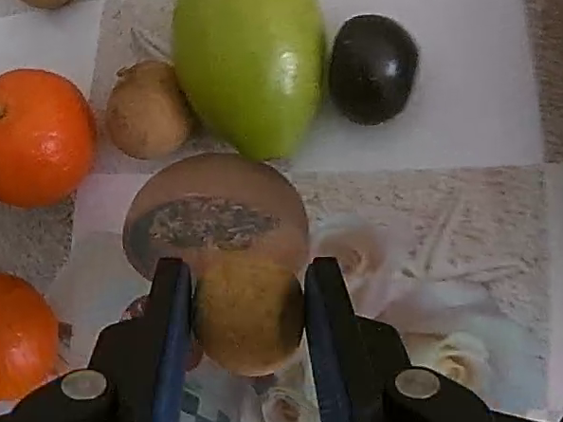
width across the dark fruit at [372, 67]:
2.1 cm
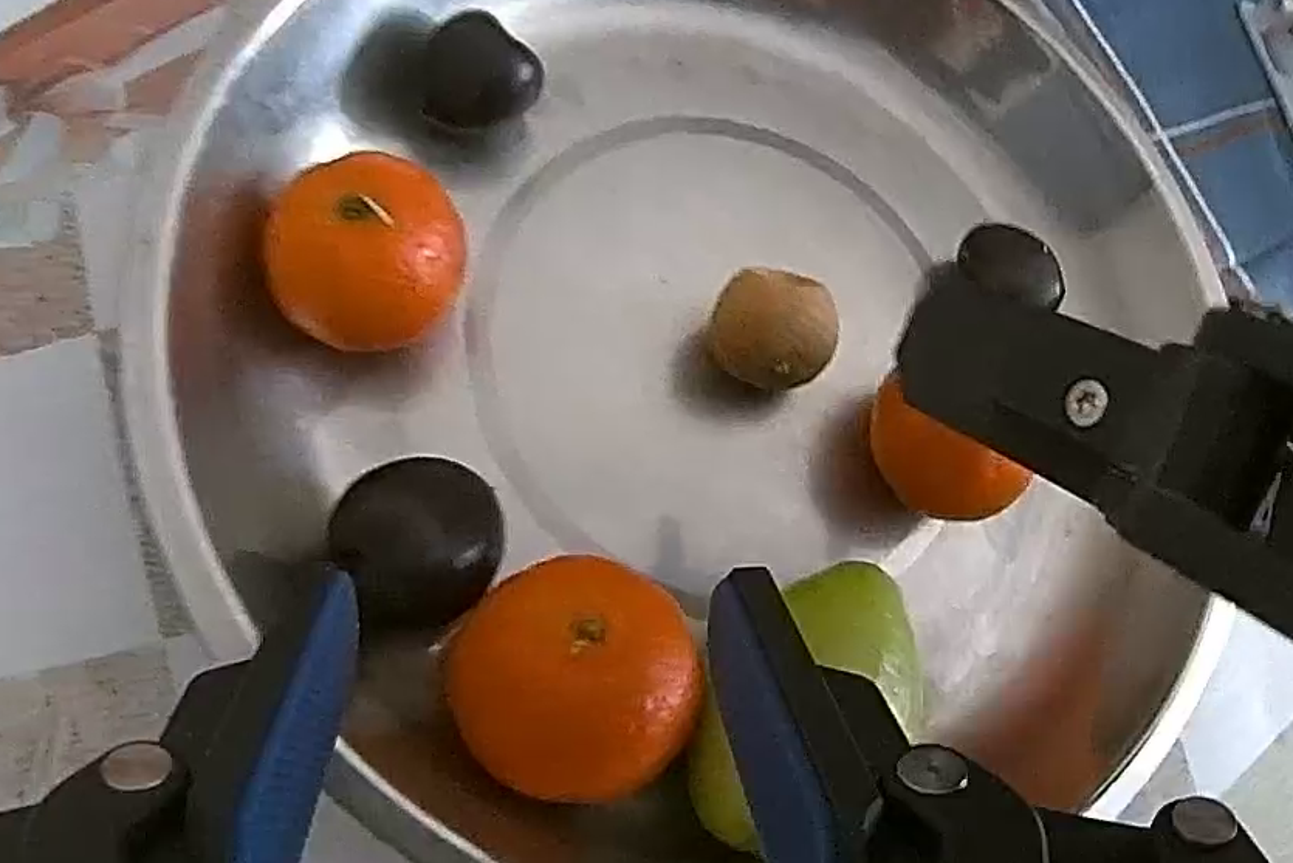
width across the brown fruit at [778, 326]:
2.5 cm
